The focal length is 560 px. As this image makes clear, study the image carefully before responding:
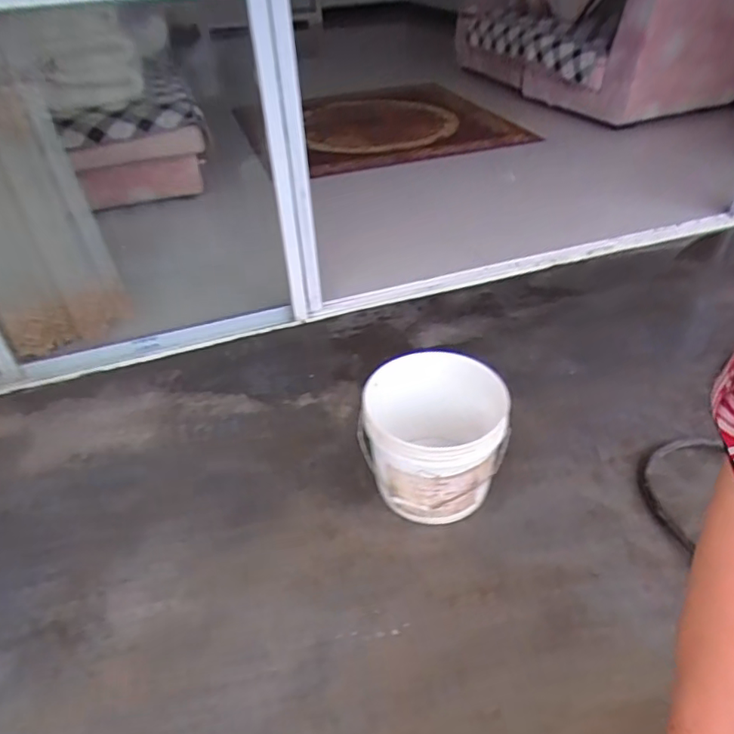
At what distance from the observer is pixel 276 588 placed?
1190mm

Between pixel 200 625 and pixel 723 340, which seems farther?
pixel 723 340

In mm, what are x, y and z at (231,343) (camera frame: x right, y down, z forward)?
(-495, -84, 2029)

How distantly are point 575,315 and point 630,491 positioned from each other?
821mm

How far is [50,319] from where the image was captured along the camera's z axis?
1880mm

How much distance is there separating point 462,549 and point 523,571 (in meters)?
0.139

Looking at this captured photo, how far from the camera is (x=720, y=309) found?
2.026 metres

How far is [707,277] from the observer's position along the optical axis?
2.200 m

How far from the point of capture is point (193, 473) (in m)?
1.501

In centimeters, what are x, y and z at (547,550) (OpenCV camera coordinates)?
(40.4, 41.2, 124.6)

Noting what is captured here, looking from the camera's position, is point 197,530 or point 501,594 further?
point 197,530

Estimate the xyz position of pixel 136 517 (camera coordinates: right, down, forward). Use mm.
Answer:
(-581, 379, 1400)

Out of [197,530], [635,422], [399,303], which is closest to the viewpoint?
[197,530]

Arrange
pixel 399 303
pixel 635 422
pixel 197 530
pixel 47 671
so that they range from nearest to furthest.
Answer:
pixel 47 671
pixel 197 530
pixel 635 422
pixel 399 303

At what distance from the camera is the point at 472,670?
1.043m

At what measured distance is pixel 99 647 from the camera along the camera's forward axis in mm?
1120

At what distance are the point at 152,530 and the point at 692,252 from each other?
236.0 cm

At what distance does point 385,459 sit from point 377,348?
2.647 feet

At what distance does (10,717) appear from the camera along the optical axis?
40.41 inches

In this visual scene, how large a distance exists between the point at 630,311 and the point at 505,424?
3.690 feet

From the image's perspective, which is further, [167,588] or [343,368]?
[343,368]

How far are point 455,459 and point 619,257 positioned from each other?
5.687 feet

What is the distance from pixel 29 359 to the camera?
183.5cm
